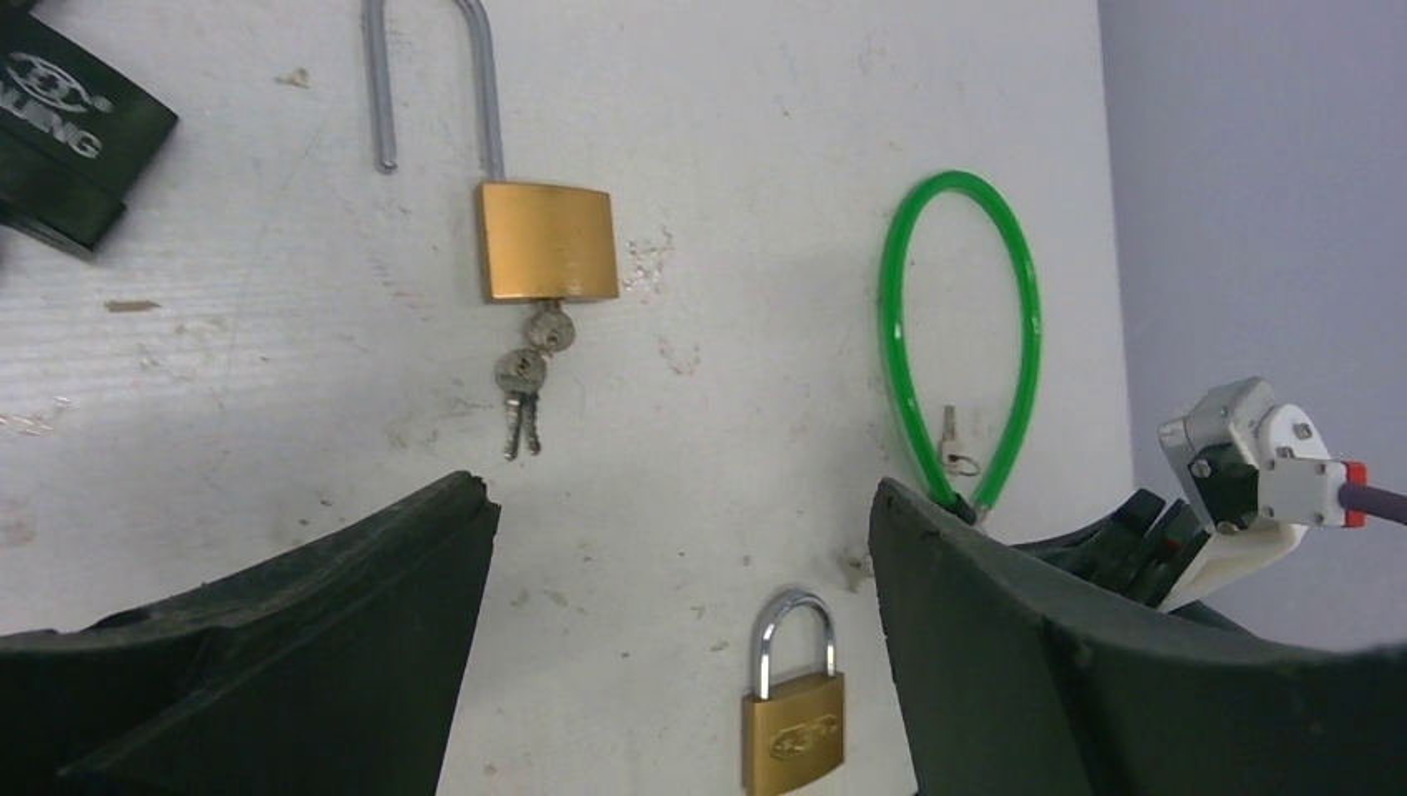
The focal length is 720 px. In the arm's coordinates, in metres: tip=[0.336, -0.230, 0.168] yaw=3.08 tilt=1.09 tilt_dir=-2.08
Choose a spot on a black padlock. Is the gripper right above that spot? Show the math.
Black padlock: at (85, 125)
Going straight down, the gripper lands at: (426, 464)
Error right in the image ≈ -0.102 m
Error up in the image ≈ 0.094 m
Image right, in the arm's axes = (cos(yaw), sin(yaw)) = (cos(3.08), sin(3.08)) = (-0.998, 0.062)
Image up, in the arm's axes = (-sin(yaw), cos(yaw)) = (-0.062, -0.998)
Move = error right × image right + error up × image up = -0.102 × (-0.998, 0.062) + 0.094 × (-0.062, -0.998) = (0.096, -0.100) m
Goal = tip + move = (0.336, -0.230) + (0.096, -0.100) = (0.432, -0.330) m
Length of the move = √(0.096² + (-0.100)²) = 0.139 m
Lined up (within 0.02 m)? 0.139 ≥ 0.02, so no
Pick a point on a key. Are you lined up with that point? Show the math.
Key: at (520, 372)
Going straight down, the gripper lands at: (426, 464)
Error right in the image ≈ 0.035 m
Error up in the image ≈ 0.037 m
Image right, in the arm's axes = (cos(yaw), sin(yaw)) = (cos(3.08), sin(3.08)) = (-0.998, 0.062)
Image up, in the arm's axes = (-sin(yaw), cos(yaw)) = (-0.062, -0.998)
Move = error right × image right + error up × image up = 0.035 × (-0.998, 0.062) + 0.037 × (-0.062, -0.998) = (-0.037, -0.035) m
Goal = tip + move = (0.336, -0.230) + (-0.037, -0.035) = (0.299, -0.265) m
Length of the move = √((-0.037)² + (-0.035)²) = 0.051 m
Lined up (within 0.02 m)? 0.051 ≥ 0.02, so no
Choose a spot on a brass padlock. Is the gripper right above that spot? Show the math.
Brass padlock: at (793, 712)
Going straight down, the gripper lands at: (426, 464)
Error right in the image ≈ 0.186 m
Error up in the image ≈ -0.132 m
Image right, in the arm's axes = (cos(yaw), sin(yaw)) = (cos(3.08), sin(3.08)) = (-0.998, 0.062)
Image up, in the arm's axes = (-sin(yaw), cos(yaw)) = (-0.062, -0.998)
Move = error right × image right + error up × image up = 0.186 × (-0.998, 0.062) + (-0.132) × (-0.062, -0.998) = (-0.177, 0.143) m
Goal = tip + move = (0.336, -0.230) + (-0.177, 0.143) = (0.159, -0.087) m
Length of the move = √((-0.177)² + 0.143²) = 0.228 m
Lined up (within 0.02 m)? 0.228 ≥ 0.02, so no
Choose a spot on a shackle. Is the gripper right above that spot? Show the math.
Shackle: at (793, 597)
Going straight down, the gripper lands at: (426, 464)
Error right in the image ≈ 0.196 m
Error up in the image ≈ -0.075 m
Image right, in the arm's axes = (cos(yaw), sin(yaw)) = (cos(3.08), sin(3.08)) = (-0.998, 0.062)
Image up, in the arm's axes = (-sin(yaw), cos(yaw)) = (-0.062, -0.998)
Move = error right × image right + error up × image up = 0.196 × (-0.998, 0.062) + (-0.075) × (-0.062, -0.998) = (-0.191, 0.087) m
Goal = tip + move = (0.336, -0.230) + (-0.191, 0.087) = (0.145, -0.143) m
Length of the move = √((-0.191)² + 0.087²) = 0.210 m
Lined up (within 0.02 m)? 0.210 ≥ 0.02, so no
